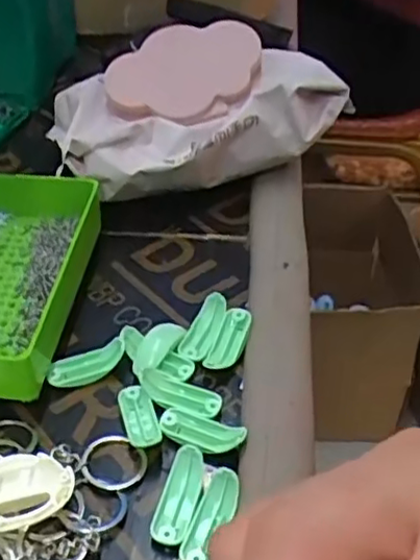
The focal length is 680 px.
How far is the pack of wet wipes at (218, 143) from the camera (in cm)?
45.2
